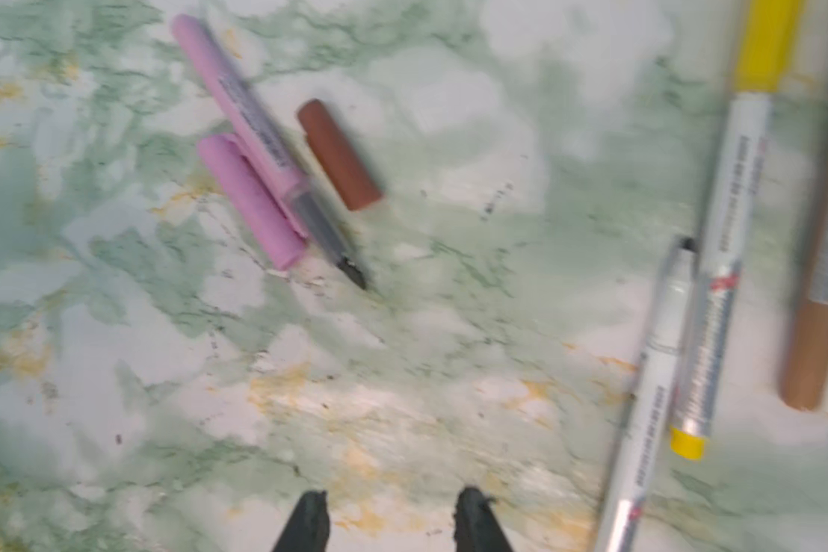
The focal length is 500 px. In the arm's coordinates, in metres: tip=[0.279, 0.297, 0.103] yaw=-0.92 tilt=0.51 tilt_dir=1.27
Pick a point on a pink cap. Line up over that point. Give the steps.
Pink cap: at (250, 200)
Where the gripper would land: (459, 368)
Error right in the picture: about -0.077 m
Error up in the picture: about 0.056 m
Picture right, in the arm's axes = (cos(yaw), sin(yaw)) = (cos(-0.92), sin(-0.92)) = (0.606, -0.796)
Picture up, in the arm's axes = (-sin(yaw), cos(yaw)) = (0.796, 0.606)
Move = error right * picture right + error up * picture up = -0.077 * (0.606, -0.796) + 0.056 * (0.796, 0.606) = (-0.002, 0.095) m
New position = tip + move = (0.279, 0.297) + (-0.002, 0.095) = (0.277, 0.392) m
Length of the move = sqrt((-0.002)^2 + 0.095^2) = 0.095 m
Lined up already (within 0.02 m)? 0.095 >= 0.02, so no
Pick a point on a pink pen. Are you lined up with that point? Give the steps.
Pink pen: at (243, 122)
Where the gripper would land: (459, 368)
Error right in the picture: about -0.079 m
Error up in the picture: about 0.084 m
Picture right, in the arm's axes = (cos(yaw), sin(yaw)) = (cos(-0.92), sin(-0.92)) = (0.606, -0.796)
Picture up, in the arm's axes = (-sin(yaw), cos(yaw)) = (0.796, 0.606)
Move = error right * picture right + error up * picture up = -0.079 * (0.606, -0.796) + 0.084 * (0.796, 0.606) = (0.019, 0.114) m
New position = tip + move = (0.279, 0.297) + (0.019, 0.114) = (0.298, 0.411) m
Length of the move = sqrt(0.019^2 + 0.114^2) = 0.116 m
Lined up (within 0.02 m)? 0.116 >= 0.02, so no
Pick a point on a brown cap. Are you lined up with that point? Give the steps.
Brown cap: at (339, 154)
Where the gripper would land: (459, 368)
Error right in the picture: about -0.040 m
Error up in the picture: about 0.071 m
Picture right, in the arm's axes = (cos(yaw), sin(yaw)) = (cos(-0.92), sin(-0.92)) = (0.606, -0.796)
Picture up, in the arm's axes = (-sin(yaw), cos(yaw)) = (0.796, 0.606)
Move = error right * picture right + error up * picture up = -0.040 * (0.606, -0.796) + 0.071 * (0.796, 0.606) = (0.032, 0.075) m
New position = tip + move = (0.279, 0.297) + (0.032, 0.075) = (0.311, 0.372) m
Length of the move = sqrt(0.032^2 + 0.075^2) = 0.082 m
Lined up (within 0.02 m)? 0.082 >= 0.02, so no
